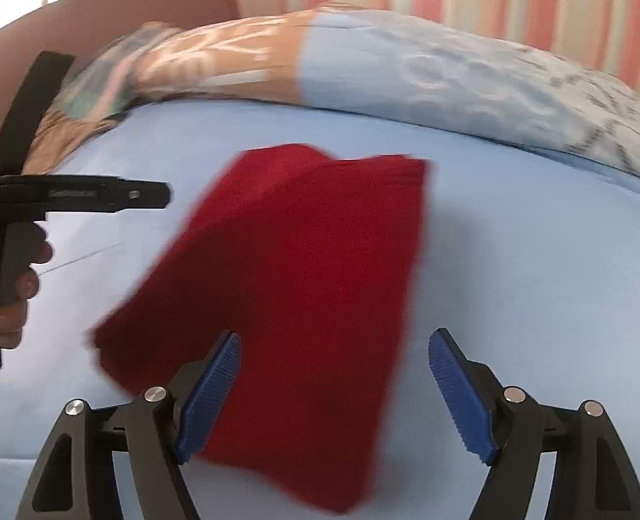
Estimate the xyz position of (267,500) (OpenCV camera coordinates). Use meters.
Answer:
(-0.035, 0.150, 0.145)

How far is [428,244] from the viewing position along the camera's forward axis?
0.935 ft

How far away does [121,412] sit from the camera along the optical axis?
0.069 metres

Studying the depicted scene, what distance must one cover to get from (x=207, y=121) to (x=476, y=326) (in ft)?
1.925

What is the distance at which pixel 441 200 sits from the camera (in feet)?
1.087

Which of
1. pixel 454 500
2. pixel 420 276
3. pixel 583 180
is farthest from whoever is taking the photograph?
pixel 583 180

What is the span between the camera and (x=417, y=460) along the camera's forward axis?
0.524 feet

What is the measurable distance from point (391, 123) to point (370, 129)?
0.163 ft

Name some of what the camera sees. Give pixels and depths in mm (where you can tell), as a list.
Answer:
- red knitted garment [301, 285]
- brown cloth [45, 136]
- light blue bed cover [552, 285]: 239 mm

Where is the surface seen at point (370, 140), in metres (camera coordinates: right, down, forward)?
(0.077, -0.183, 0.438)

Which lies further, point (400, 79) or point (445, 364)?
point (400, 79)

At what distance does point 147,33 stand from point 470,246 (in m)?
1.269

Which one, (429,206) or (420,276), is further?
(429,206)

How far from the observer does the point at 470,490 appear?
138mm

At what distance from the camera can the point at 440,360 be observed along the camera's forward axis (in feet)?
0.333

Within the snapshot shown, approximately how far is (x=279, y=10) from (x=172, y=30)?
0.707 metres

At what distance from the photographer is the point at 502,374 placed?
191 millimetres

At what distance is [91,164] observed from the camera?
0.484 meters
